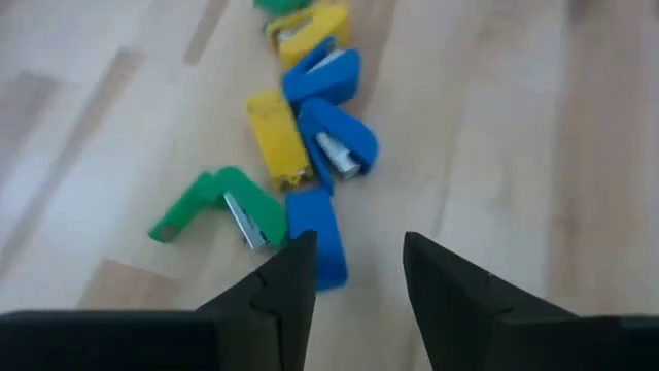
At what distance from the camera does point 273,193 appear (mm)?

148 millimeters.

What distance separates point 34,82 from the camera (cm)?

17.0 centimeters.

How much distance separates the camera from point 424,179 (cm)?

14.8 centimeters.

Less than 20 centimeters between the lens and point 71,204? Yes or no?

Yes.

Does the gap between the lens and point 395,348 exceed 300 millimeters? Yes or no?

No.

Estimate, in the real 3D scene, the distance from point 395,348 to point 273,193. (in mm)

80 millimeters.

